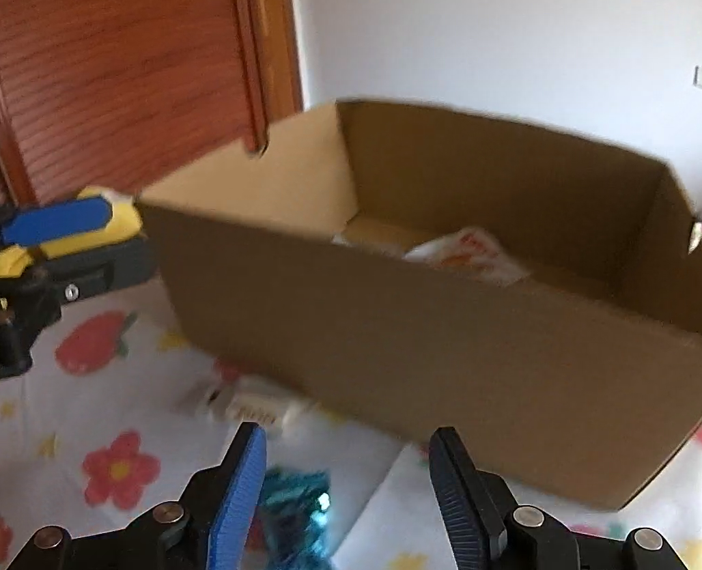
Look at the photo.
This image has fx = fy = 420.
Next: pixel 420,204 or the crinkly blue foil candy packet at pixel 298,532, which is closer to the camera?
the crinkly blue foil candy packet at pixel 298,532

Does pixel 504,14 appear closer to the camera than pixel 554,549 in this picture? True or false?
false

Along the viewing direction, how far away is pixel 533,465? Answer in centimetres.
approximately 17.4 cm

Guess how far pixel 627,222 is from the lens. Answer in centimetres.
approximately 28.9 cm

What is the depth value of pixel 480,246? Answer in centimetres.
approximately 34.7 cm

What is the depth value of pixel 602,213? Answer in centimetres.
approximately 29.9 cm

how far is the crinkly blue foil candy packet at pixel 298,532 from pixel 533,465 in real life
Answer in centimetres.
approximately 11.5 cm

